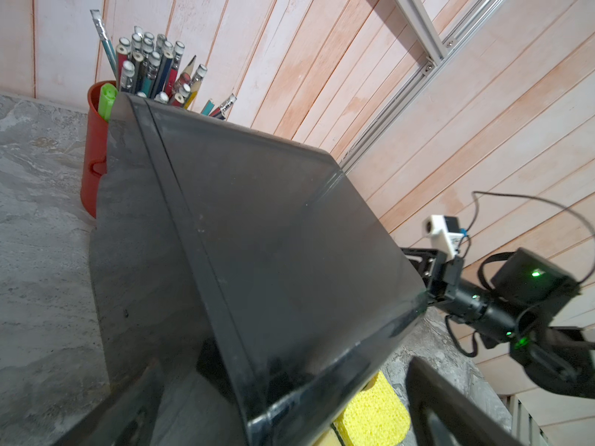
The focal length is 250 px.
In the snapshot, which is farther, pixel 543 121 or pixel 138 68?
pixel 543 121

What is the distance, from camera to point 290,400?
84 mm

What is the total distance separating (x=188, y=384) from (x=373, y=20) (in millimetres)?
648

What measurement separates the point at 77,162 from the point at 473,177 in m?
0.800

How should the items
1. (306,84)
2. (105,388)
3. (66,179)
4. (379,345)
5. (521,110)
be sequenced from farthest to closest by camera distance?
1. (521,110)
2. (306,84)
3. (66,179)
4. (105,388)
5. (379,345)

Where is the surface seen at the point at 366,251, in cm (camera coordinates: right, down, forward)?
(5.1, 2.1, 19.1)

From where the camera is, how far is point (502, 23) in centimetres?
61.3

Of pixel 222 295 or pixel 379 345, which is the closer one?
pixel 222 295

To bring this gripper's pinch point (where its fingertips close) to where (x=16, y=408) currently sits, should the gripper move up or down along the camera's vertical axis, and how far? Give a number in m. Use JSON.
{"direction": "down", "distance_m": 0.066}

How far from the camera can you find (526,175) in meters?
0.599

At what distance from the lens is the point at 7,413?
15.2 cm

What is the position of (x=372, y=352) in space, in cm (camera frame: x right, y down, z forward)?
(3.9, 6.4, 13.3)

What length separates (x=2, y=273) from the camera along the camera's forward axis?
19.1 centimetres

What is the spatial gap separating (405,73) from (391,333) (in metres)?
0.732

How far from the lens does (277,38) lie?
449 millimetres

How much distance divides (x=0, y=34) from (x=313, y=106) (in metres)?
0.511

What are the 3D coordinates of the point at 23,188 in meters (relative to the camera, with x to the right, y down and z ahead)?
(-0.277, -0.032, 0.236)

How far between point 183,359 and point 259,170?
108mm

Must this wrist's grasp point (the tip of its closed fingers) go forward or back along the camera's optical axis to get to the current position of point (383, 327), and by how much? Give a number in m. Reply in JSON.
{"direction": "forward", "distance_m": 0.053}

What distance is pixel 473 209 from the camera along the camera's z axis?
0.662 m

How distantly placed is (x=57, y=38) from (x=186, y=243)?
39.0cm

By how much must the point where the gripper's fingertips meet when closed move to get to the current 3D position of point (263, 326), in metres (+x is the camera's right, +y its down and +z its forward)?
(-0.008, -0.015, 0.000)

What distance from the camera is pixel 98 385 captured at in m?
0.187

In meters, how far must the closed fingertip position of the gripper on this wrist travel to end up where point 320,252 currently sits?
0.070

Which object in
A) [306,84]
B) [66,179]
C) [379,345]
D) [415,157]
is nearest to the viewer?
[379,345]

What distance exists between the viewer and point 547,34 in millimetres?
571
